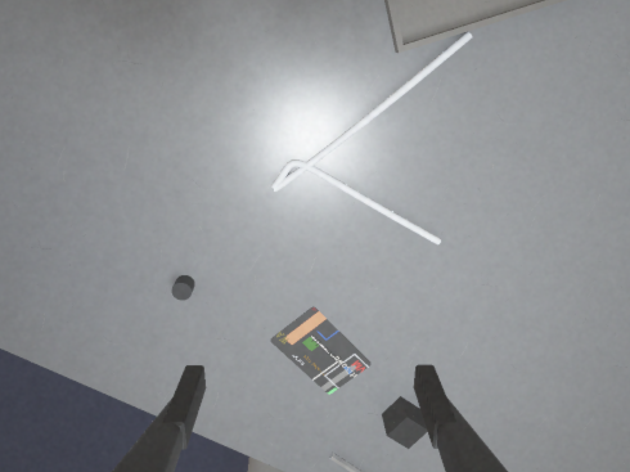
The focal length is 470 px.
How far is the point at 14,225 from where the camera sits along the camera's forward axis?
0.382m

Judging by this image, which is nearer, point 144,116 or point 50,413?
point 144,116

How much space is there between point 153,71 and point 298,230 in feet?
0.536

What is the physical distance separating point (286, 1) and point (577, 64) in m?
0.221

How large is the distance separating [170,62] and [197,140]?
0.058 m

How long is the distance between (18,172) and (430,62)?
0.325 m

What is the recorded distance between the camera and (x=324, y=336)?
435mm

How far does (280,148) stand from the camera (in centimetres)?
36.8

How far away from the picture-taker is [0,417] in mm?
1535

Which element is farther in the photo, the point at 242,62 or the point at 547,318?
the point at 547,318

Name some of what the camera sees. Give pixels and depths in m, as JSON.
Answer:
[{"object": "block", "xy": [404, 422], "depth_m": 0.442}, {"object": "card", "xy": [320, 350], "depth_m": 0.441}, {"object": "cap", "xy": [183, 287], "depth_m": 0.393}]

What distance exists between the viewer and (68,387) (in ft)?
4.932

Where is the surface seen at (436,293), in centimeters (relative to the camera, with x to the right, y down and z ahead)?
(10.9, 5.2, 42.4)

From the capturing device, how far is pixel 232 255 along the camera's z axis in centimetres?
40.1

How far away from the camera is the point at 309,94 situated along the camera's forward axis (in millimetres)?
354

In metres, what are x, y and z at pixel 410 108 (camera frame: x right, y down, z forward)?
(0.073, -0.097, 0.362)

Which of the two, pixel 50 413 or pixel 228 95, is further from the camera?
pixel 50 413

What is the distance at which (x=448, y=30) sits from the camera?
1.110 ft
